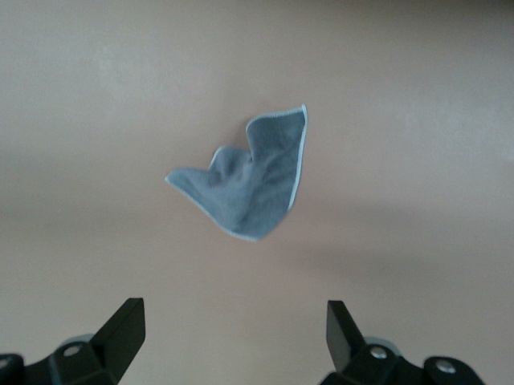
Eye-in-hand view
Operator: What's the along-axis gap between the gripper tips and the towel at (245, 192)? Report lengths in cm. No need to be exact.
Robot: 32 centimeters.
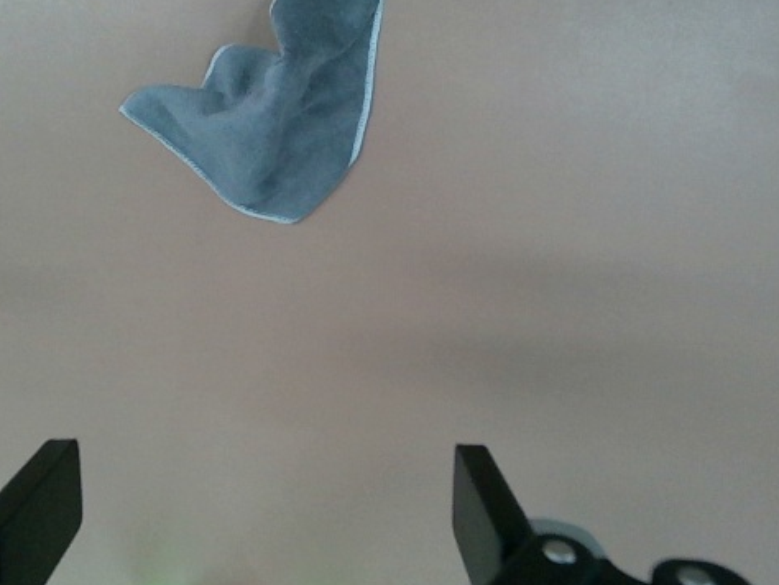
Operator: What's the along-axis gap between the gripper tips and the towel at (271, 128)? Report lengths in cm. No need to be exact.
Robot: 38 centimeters.
